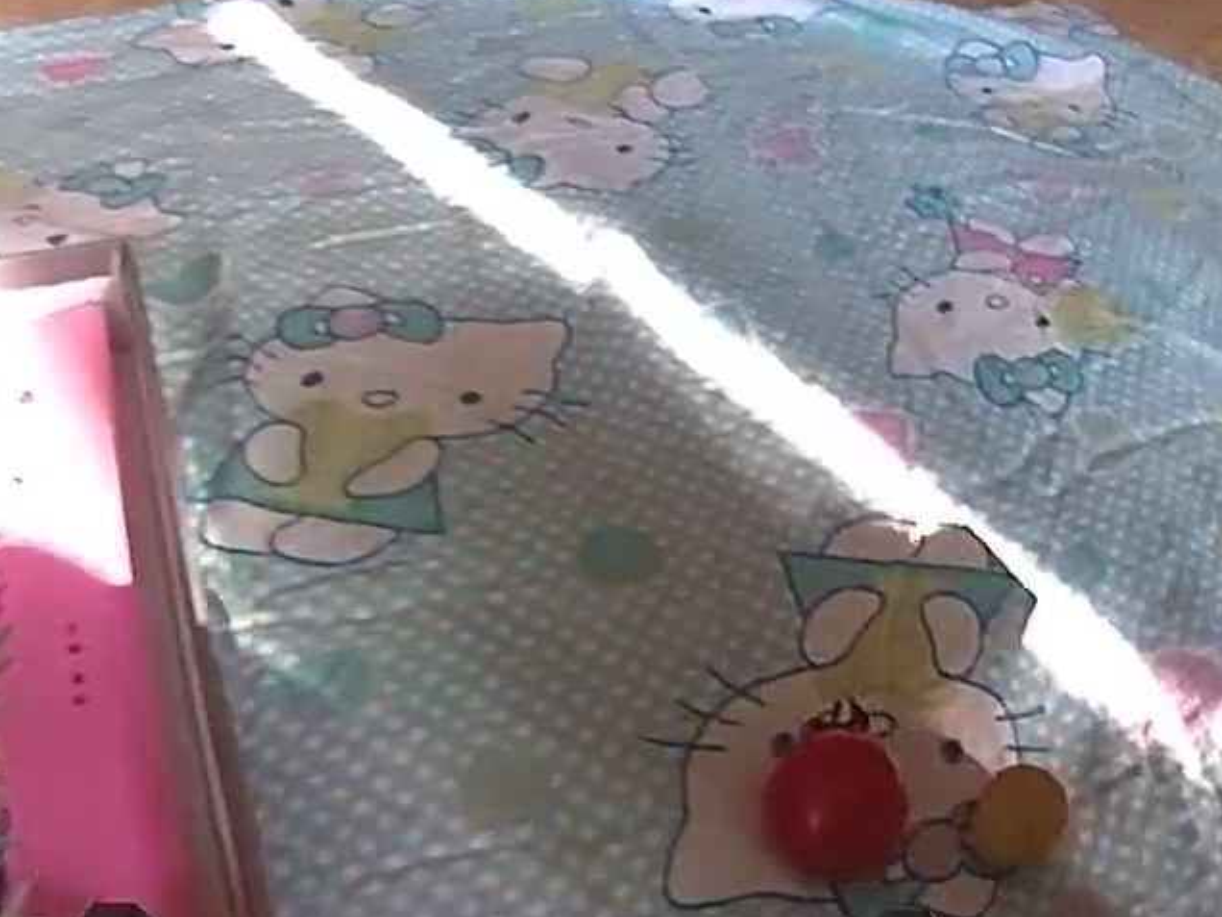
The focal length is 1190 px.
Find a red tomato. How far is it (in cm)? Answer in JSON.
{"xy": [829, 802], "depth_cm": 23.9}
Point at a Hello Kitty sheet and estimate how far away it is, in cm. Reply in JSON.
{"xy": [667, 358], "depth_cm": 34.8}
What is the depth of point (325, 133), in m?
0.420
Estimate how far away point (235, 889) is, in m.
0.213
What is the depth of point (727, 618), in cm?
28.8
